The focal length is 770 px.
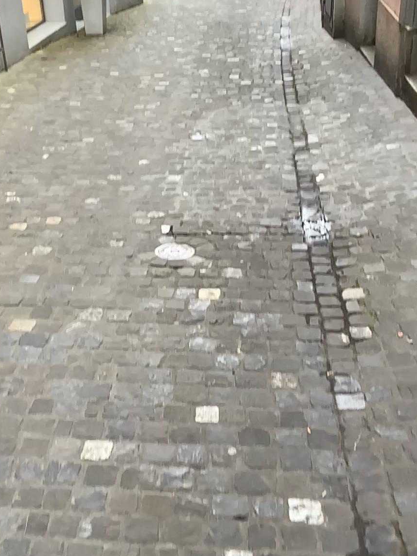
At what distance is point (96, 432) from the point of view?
7.81 feet

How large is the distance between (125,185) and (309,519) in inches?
104

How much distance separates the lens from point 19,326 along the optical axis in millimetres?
2956

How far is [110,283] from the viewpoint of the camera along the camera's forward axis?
10.7 ft

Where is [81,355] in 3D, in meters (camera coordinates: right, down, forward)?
(-0.46, 0.28, 2.77)

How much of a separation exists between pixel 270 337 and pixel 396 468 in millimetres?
812

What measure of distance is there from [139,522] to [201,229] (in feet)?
6.42

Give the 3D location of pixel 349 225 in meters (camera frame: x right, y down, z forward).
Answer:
(0.68, -0.26, 3.77)

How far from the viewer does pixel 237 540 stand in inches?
77.9

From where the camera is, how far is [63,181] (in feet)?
14.3

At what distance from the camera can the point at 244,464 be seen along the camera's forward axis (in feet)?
7.35

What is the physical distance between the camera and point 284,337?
290 centimetres

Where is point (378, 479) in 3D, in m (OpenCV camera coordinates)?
(0.48, 0.56, 2.18)

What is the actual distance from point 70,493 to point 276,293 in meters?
1.37

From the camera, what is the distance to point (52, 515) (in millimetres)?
2055

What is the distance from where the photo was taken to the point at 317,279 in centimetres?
329
